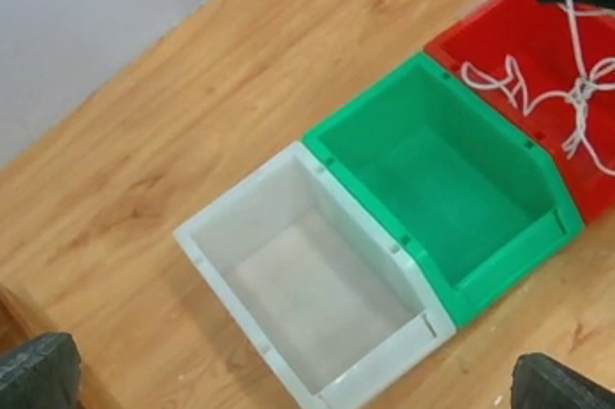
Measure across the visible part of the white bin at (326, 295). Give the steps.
Physical size ≈ 18.5 cm
Edges: (242, 181), (392, 382)
Apparent size = sqrt((392 - 242)^2 + (382 - 181)^2) = 251 px
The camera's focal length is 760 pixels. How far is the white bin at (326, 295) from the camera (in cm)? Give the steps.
Distance = focal length * physical size / apparent size = 760 * 18.5 / 251 = 56.0 cm
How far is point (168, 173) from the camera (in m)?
0.698
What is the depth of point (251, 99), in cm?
71.5
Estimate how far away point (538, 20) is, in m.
0.623
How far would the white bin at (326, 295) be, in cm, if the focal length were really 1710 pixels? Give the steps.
Distance = focal length * physical size / apparent size = 1710 * 18.5 / 251 = 126.0 cm
